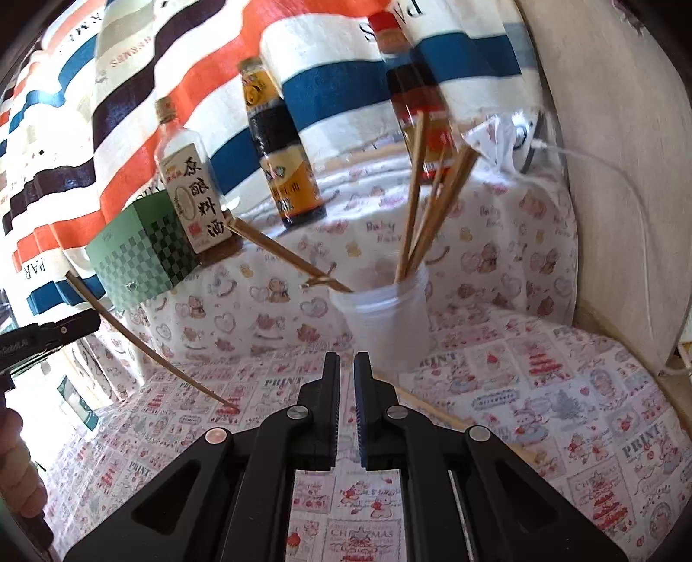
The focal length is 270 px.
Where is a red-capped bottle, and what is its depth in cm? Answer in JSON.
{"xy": [414, 90], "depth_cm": 24.3}
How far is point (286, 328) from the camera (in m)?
0.35
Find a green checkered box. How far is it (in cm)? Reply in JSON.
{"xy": [142, 252], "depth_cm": 27.8}
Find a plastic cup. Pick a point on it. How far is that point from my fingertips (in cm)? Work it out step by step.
Where the fingertips would meet: pixel (348, 364), depth ≈ 12.9 cm
Plastic cup: pixel (388, 320), depth ≈ 22.8 cm
Ahead = object depth - fingertip depth = 22.8 - 12.9 = 9.9 cm
Right of the fingertips ≈ 3.5 cm
Down from the fingertips ≈ -1.1 cm
Distance = √(ahead² + right² + down²) = √(9.9² + 3.5² + (-1.1)²) = 10.6 cm
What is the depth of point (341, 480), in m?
0.17
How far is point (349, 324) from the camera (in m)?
0.25
